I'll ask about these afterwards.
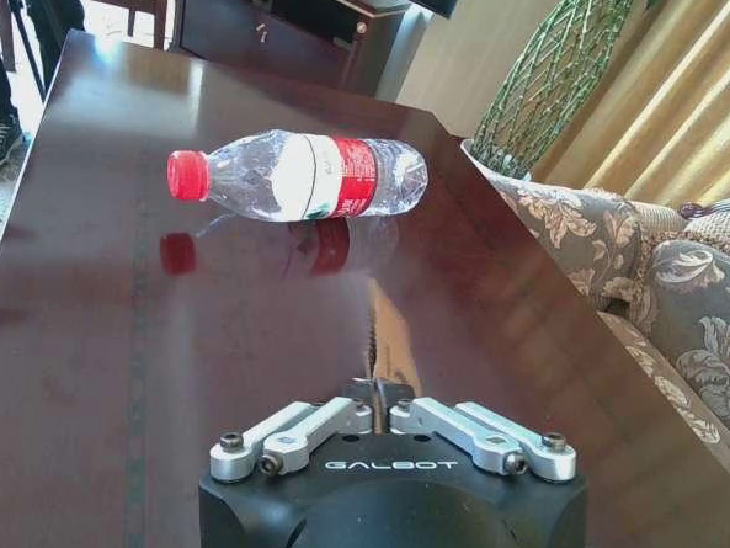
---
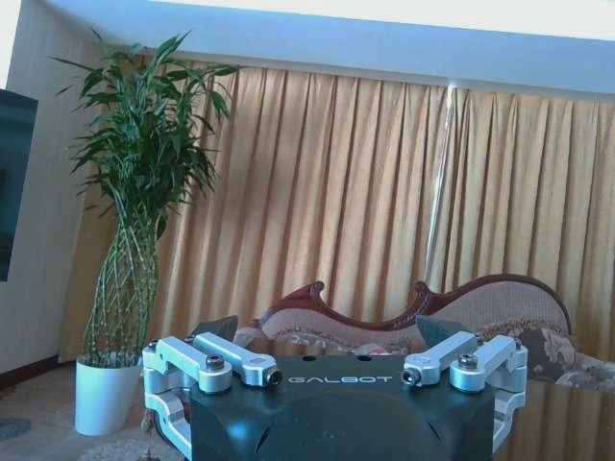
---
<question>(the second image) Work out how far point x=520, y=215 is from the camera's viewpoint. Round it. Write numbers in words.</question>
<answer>One hundred three inches</answer>
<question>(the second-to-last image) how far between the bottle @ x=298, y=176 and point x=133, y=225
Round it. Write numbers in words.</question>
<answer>Five inches</answer>
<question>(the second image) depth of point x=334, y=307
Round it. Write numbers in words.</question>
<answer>One hundred two inches</answer>
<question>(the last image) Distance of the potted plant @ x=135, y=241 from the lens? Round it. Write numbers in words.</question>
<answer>Seventy-eight inches</answer>
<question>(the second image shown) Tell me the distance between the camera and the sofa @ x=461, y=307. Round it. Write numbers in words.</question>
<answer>Seventy-nine inches</answer>
